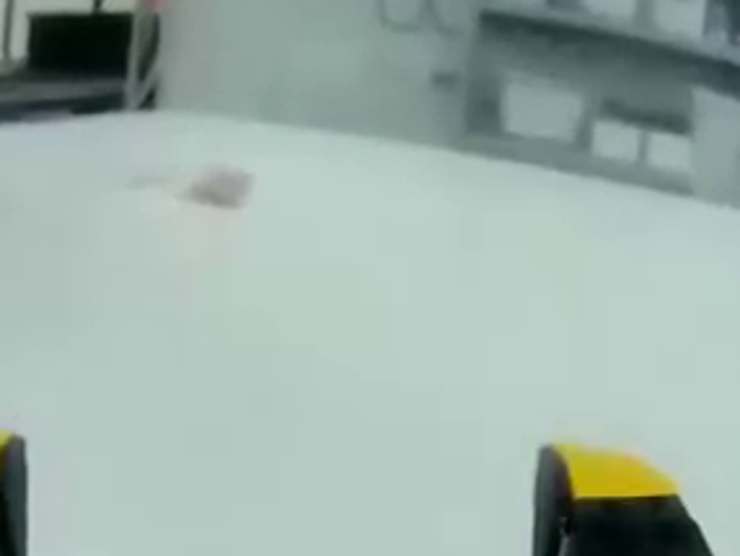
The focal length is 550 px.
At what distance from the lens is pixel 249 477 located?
0.625ft

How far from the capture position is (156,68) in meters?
2.795

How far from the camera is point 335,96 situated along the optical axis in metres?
2.666

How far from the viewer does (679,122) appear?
2179 mm

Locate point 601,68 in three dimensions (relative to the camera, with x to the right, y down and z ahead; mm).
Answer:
(1090, -890, 2211)

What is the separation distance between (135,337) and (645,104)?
2.513 metres

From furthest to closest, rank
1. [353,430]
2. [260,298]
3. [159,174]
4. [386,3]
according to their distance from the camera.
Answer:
1. [386,3]
2. [159,174]
3. [260,298]
4. [353,430]

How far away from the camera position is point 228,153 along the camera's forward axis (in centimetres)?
81.0

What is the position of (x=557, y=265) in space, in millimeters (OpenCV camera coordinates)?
(176, -8, 494)

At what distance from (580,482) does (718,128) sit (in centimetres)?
160.0

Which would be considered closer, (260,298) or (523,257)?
(260,298)

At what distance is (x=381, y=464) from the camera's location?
8.30 inches

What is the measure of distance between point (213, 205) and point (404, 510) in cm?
41.0

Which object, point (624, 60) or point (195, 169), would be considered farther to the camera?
point (624, 60)

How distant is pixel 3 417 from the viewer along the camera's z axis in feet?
0.596

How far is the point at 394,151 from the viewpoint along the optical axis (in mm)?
1057

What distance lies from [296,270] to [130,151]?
1.582 ft

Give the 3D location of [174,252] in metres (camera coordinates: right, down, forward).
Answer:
(-0.144, -0.017, 0.389)

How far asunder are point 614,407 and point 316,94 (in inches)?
104.09

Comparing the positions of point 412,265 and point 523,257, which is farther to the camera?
point 523,257

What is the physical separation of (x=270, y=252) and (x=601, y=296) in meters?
0.274

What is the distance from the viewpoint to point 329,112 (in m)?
2.695

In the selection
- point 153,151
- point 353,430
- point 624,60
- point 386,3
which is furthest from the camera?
point 386,3
